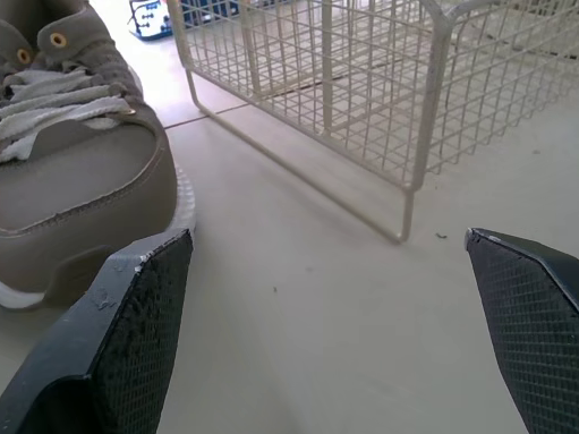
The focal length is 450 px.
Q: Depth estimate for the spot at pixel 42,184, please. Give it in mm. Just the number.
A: 172
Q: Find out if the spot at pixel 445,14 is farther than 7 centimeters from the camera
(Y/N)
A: Y.
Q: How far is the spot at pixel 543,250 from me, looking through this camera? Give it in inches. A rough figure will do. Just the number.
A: 3
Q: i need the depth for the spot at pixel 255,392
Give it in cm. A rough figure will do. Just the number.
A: 15
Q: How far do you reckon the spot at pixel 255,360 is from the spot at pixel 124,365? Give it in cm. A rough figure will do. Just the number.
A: 10
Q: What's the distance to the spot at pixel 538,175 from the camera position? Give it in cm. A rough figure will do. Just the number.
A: 24
